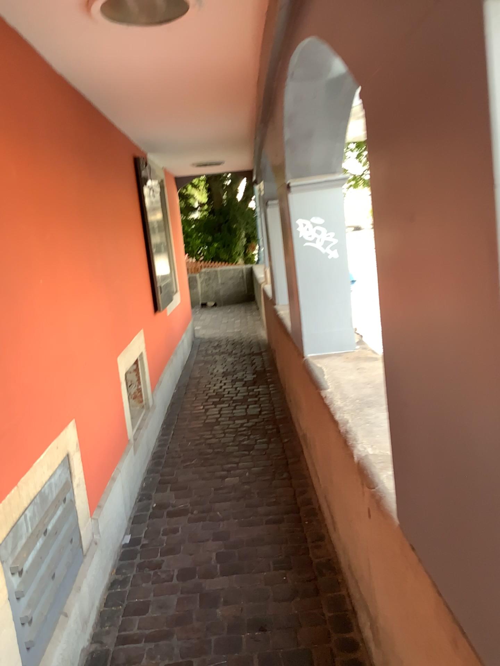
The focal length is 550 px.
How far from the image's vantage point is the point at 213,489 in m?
3.12

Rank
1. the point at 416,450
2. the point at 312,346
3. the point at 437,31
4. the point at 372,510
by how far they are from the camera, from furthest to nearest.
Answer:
the point at 312,346, the point at 372,510, the point at 416,450, the point at 437,31

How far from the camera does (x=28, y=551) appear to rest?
165 cm

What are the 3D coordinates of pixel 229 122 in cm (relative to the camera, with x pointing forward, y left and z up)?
(386, 15, 146)

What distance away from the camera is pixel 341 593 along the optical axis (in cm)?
217

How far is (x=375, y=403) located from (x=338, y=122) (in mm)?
1283

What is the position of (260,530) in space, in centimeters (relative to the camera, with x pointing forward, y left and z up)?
(266, -5, -96)

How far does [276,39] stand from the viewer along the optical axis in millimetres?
2074

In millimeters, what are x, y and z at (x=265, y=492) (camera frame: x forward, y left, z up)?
(3043, -80, -883)

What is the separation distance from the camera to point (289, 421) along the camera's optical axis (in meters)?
3.88

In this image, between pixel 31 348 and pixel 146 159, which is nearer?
pixel 31 348

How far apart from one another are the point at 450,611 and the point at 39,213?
181cm

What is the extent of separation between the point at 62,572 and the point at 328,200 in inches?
80.9

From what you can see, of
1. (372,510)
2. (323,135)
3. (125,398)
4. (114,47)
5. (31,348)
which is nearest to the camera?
(372,510)

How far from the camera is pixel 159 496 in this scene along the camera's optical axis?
3.08 metres

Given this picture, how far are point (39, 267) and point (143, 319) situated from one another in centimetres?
212

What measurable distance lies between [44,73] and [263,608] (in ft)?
7.63

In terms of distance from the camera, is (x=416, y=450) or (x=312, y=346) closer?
(x=416, y=450)

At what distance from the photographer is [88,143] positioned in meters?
2.94

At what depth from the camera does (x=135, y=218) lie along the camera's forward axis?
4.12m

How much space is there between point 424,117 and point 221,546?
2.21m

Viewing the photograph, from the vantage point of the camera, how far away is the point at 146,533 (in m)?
2.72

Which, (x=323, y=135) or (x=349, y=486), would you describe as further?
(x=323, y=135)
